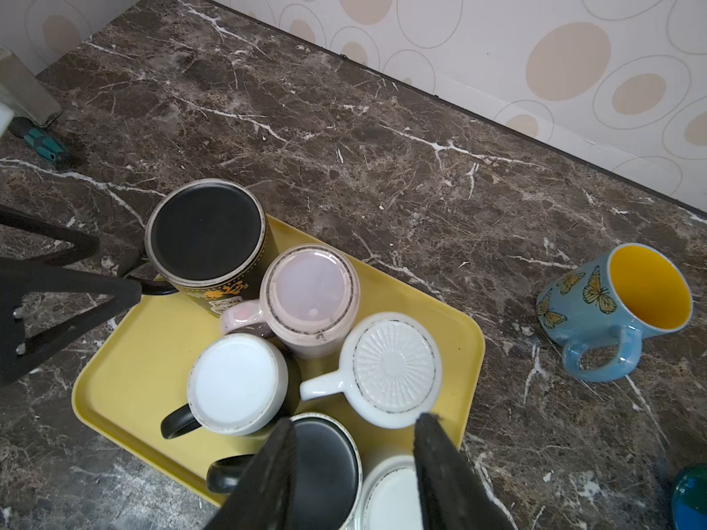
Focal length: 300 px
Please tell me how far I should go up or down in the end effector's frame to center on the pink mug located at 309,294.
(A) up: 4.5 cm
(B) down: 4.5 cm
B
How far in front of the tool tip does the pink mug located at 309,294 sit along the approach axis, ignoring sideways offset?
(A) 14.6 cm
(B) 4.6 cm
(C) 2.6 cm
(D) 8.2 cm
A
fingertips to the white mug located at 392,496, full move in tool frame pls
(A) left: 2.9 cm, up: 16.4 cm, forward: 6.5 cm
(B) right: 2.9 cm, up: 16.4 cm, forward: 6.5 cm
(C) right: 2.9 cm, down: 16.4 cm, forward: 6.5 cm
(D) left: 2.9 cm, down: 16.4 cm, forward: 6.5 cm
C
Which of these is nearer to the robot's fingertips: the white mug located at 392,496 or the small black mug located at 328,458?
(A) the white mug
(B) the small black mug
B
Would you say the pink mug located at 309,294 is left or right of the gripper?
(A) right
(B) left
B
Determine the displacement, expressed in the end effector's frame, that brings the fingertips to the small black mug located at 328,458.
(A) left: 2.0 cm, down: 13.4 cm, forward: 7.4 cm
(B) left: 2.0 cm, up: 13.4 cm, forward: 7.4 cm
A
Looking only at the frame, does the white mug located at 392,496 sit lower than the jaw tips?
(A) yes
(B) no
A
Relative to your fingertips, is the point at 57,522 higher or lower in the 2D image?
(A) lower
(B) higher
A
